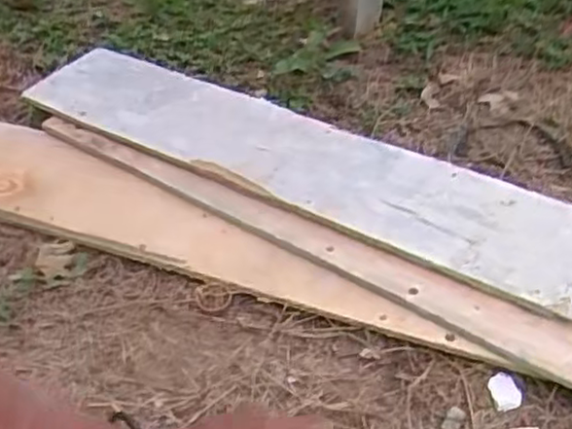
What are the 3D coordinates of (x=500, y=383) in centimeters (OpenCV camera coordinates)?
(16.5, 13.0, 54.0)

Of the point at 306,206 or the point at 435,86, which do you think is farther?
the point at 435,86

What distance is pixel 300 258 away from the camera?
0.626 metres

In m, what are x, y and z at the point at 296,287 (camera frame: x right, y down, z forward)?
(0.009, 0.063, 0.607)

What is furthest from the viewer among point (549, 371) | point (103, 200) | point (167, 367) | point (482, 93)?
point (482, 93)

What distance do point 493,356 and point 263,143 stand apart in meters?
0.315

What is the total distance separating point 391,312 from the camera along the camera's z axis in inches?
22.77

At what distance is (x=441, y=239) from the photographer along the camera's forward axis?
607 millimetres

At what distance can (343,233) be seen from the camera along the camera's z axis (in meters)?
0.630

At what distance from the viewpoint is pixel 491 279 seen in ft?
1.861

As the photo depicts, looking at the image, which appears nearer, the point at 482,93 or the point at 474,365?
the point at 474,365

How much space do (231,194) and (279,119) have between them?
12.2 cm

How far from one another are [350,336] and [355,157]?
0.645ft

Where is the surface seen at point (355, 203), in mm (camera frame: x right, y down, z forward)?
(64, -10, 647)

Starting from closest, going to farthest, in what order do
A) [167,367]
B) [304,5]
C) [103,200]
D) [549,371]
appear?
[549,371] → [167,367] → [103,200] → [304,5]

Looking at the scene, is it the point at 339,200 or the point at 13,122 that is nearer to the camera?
the point at 339,200

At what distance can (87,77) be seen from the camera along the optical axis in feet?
2.786

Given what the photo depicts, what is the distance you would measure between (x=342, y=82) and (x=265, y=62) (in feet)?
0.382

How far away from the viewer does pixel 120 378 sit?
572mm

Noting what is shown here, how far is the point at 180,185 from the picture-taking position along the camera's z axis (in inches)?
28.03

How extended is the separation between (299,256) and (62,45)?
564mm

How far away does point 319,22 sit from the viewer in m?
0.931

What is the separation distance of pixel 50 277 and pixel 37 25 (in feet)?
1.688
